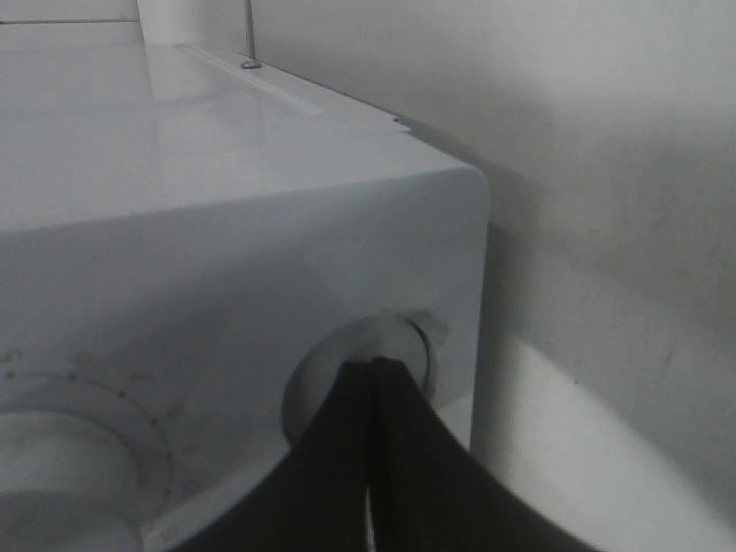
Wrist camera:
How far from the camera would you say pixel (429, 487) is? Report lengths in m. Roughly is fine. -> 0.07
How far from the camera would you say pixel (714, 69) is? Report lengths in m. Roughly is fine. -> 0.08
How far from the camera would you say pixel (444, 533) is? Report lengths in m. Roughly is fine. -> 0.06
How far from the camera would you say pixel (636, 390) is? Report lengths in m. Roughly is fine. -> 0.10
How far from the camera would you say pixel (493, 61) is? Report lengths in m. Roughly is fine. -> 0.12
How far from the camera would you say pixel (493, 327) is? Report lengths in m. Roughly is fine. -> 0.14
